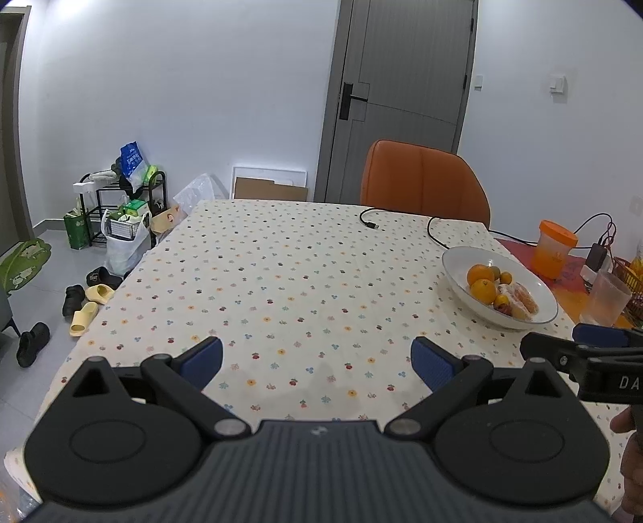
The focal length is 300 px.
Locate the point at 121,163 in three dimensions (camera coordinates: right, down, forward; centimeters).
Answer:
(-120.8, -64.4, 145.3)

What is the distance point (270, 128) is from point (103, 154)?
1.257 m

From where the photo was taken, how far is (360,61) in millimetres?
1455

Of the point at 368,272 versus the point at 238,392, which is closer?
the point at 238,392

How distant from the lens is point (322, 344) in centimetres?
30.1

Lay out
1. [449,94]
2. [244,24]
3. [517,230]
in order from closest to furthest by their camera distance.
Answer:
[517,230] < [244,24] < [449,94]

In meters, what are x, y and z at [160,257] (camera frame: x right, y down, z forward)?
(-0.234, -0.016, 0.398)

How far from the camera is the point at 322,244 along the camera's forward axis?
0.495m

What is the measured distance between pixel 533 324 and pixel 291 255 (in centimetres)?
36.2

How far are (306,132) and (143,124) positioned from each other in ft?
3.605

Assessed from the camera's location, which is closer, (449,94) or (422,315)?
(422,315)

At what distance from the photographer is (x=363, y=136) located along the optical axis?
170.0 cm

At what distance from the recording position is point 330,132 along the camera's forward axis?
5.526ft

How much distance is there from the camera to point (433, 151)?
2.813 ft

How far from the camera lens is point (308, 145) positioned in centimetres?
173.1

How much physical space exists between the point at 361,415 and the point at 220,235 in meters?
0.368

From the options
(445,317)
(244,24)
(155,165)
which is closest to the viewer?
(445,317)

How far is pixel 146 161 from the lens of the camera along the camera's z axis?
5.534 ft

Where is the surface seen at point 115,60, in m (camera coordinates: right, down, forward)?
(-1.381, -1.407, 1.290)

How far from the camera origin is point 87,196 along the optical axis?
1.619 m

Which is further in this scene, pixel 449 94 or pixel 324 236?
pixel 449 94

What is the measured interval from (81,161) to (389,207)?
224.4cm

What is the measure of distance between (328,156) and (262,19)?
100.1 centimetres
